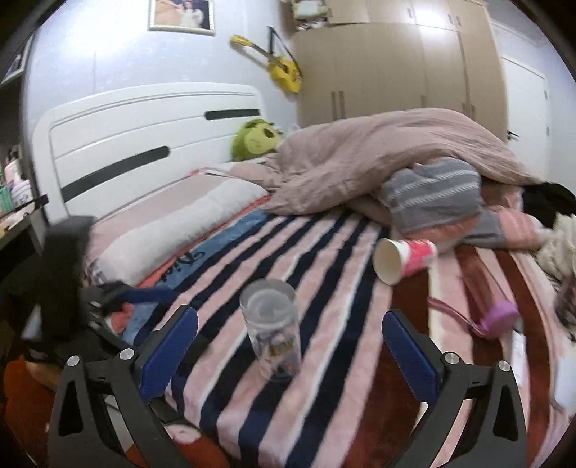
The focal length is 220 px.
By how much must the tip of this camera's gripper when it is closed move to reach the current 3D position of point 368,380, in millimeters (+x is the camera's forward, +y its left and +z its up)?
(105, -104, -139)

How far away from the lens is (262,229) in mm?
629

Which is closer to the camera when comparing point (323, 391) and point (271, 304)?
point (271, 304)

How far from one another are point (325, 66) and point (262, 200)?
184.6 cm

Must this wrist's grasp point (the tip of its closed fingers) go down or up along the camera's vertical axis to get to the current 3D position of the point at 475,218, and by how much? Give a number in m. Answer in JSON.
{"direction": "up", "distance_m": 0.096}

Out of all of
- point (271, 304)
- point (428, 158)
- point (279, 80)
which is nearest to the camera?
point (271, 304)

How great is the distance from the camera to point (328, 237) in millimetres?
571

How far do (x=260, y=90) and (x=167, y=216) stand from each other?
150.9 cm

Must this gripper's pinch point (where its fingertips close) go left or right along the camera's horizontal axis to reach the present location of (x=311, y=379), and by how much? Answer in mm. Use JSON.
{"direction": "right", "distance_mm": 31}

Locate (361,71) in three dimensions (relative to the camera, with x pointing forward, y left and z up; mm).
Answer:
(1505, -693, 1628)

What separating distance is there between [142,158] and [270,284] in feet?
2.861

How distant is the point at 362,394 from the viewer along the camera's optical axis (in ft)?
0.721

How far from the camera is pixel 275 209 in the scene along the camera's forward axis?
70.2 cm

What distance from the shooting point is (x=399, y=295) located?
1.147 ft

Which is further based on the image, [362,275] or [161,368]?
[362,275]

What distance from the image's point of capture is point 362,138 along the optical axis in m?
0.606

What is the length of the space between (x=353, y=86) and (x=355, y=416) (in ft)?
7.522

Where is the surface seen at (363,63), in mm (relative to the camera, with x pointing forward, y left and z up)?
(1452, -706, 1702)

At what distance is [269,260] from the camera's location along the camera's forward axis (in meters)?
0.487

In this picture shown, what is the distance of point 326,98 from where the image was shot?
5.956 feet

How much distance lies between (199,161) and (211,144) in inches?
4.93

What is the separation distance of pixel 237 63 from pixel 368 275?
5.473 ft

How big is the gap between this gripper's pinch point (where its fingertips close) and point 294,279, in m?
0.302

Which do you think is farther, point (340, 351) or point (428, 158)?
point (428, 158)

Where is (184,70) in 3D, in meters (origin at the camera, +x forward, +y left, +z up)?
(0.862, 0.588, 0.996)

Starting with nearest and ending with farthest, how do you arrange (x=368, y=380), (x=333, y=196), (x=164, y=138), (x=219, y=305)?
(x=368, y=380) < (x=219, y=305) < (x=333, y=196) < (x=164, y=138)

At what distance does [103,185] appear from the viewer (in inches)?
23.49
